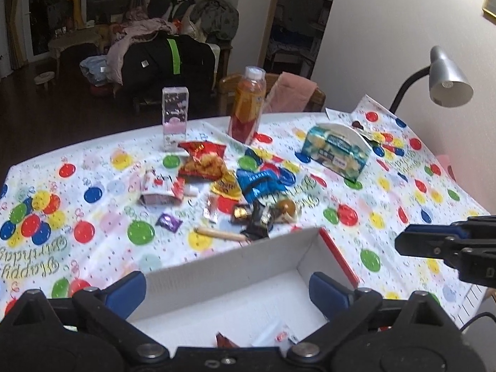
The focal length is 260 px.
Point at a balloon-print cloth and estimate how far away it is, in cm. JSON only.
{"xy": [70, 226], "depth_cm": 40.6}
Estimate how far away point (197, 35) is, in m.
1.741
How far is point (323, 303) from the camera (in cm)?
12.2
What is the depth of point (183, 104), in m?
0.489
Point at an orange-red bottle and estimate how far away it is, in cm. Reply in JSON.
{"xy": [251, 91], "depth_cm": 52.7}
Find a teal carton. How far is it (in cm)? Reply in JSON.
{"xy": [333, 145], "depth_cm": 56.9}
